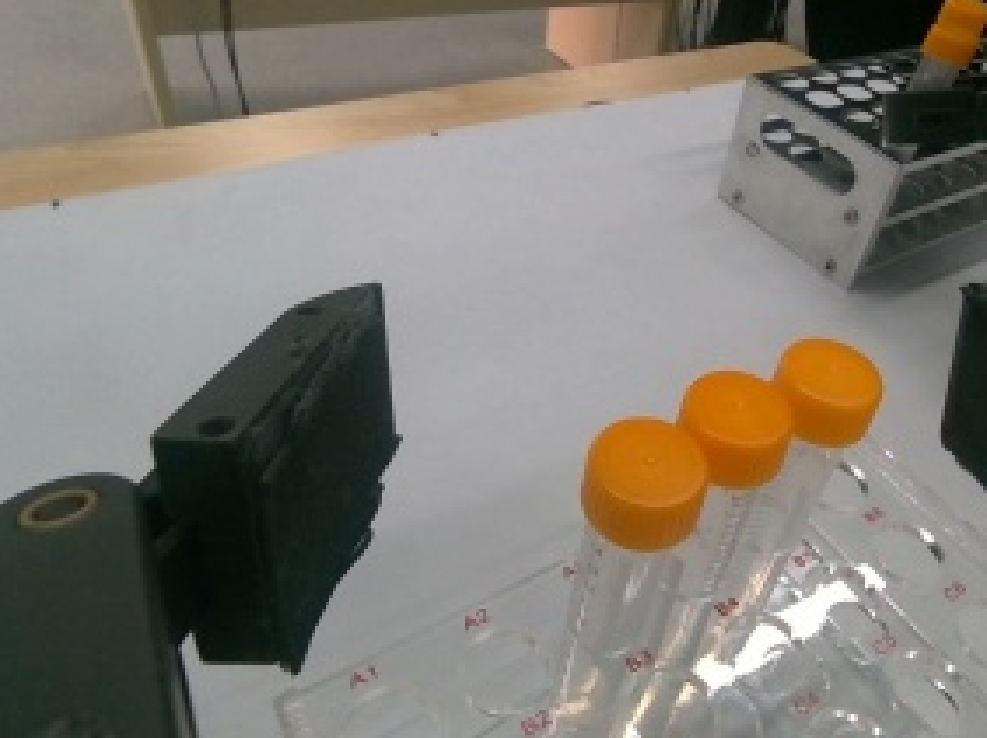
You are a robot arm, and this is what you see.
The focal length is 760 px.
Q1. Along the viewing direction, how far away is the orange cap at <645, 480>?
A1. Roughly 124 millimeters.

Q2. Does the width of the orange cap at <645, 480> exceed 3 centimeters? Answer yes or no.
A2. No.

